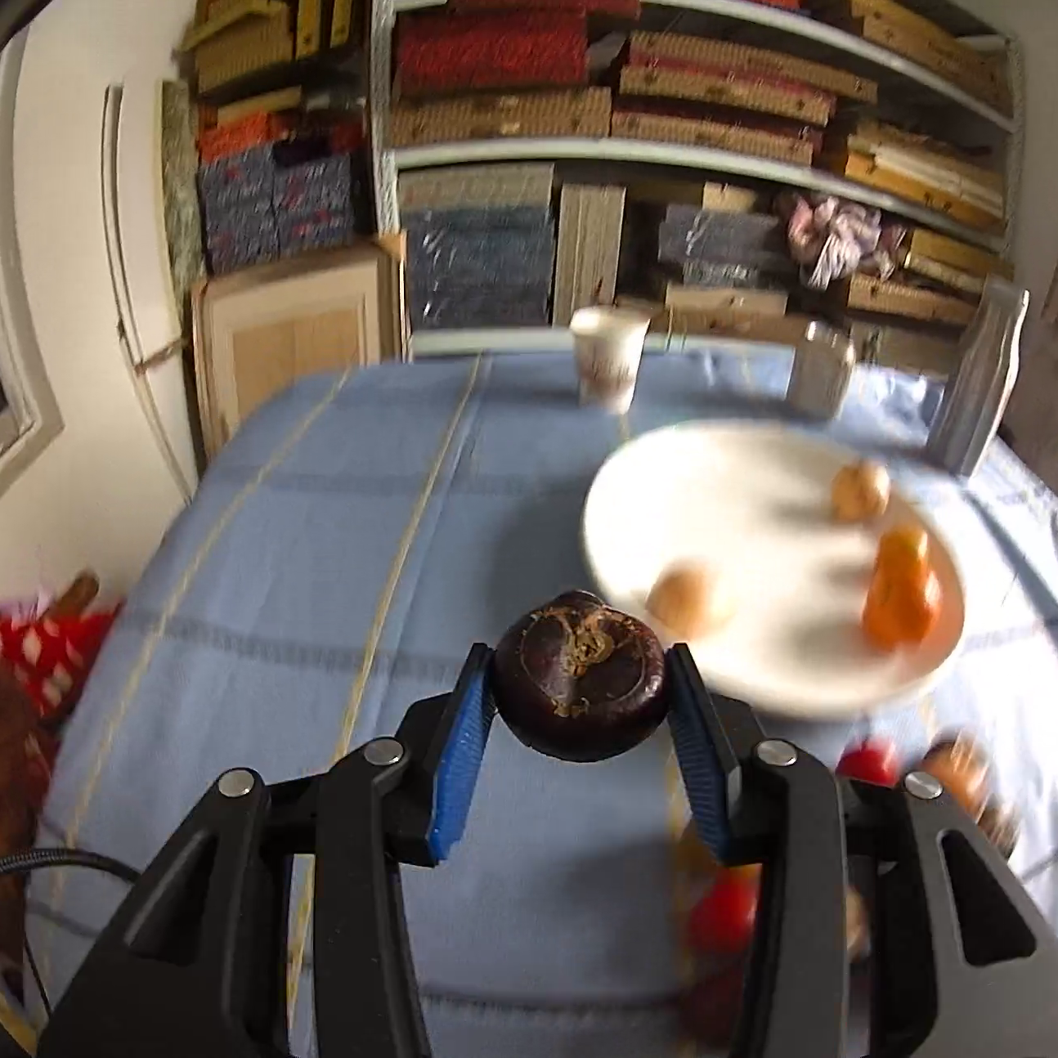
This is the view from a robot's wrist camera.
(1) When the tan round fruit at <860, 491> is pulled away from the dark brown fruit at <578, 668>, which side of the tan round fruit at <860, 491> goes first, right or left? Return JSON.
Solution: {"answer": "right"}
(2) In a horizontally flipped copy of this photo, is the dark brown fruit at <578, 668> to the left or right of the tan round fruit at <860, 491>? Return JSON.
Solution: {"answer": "right"}
(3) Compared with panning left, does panning the camera right carry more or less chance of the white plate at <737, 499> blocking the middle of the view? Return JSON.
Solution: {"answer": "more"}
(4) If a hand at the photo's centre reaches for the white plate at <737, 499>, does it go right or left? Return JSON.
Solution: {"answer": "right"}
